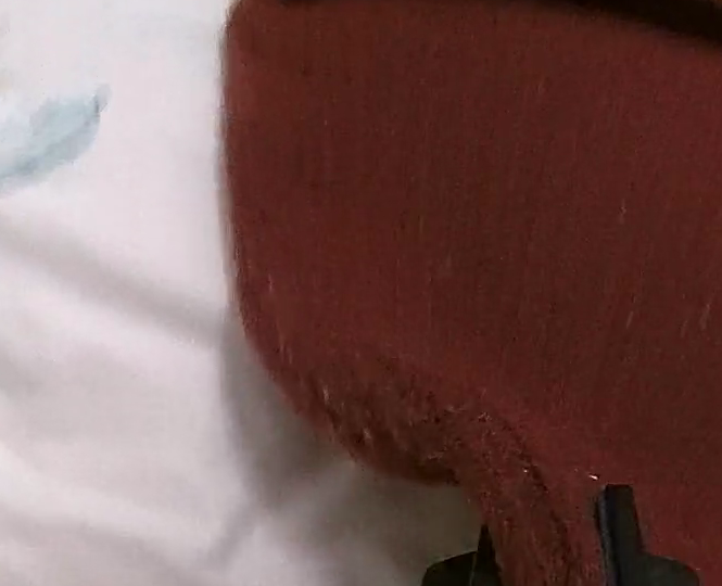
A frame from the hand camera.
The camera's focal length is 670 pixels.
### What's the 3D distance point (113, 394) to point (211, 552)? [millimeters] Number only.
51

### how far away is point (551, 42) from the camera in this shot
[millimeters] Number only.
213

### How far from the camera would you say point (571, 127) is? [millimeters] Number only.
202

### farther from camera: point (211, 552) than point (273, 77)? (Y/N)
N

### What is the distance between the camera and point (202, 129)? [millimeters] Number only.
213

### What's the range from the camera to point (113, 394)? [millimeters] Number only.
178

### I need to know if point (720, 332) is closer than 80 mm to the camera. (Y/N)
N

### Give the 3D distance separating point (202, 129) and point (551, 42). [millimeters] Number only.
121

